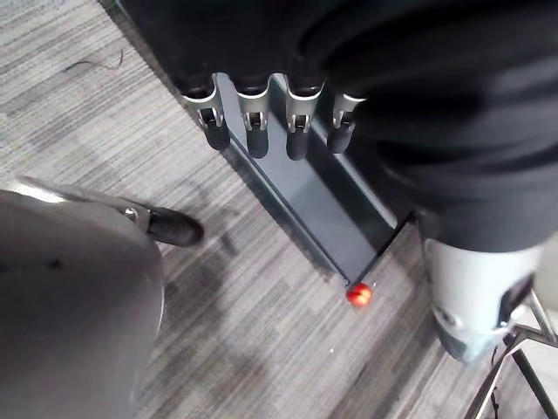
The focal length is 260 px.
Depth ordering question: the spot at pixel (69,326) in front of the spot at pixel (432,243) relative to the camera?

No

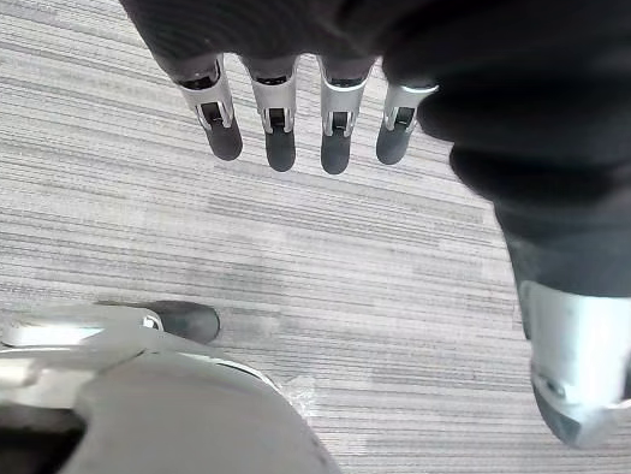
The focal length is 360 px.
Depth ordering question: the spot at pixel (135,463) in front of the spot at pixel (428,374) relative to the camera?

Yes

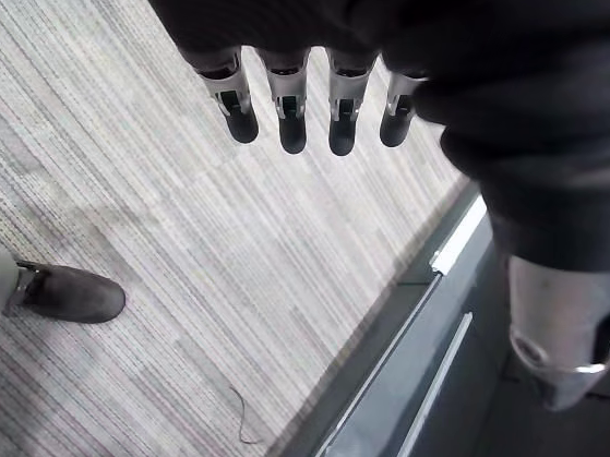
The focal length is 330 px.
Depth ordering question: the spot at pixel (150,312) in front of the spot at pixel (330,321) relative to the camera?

Yes

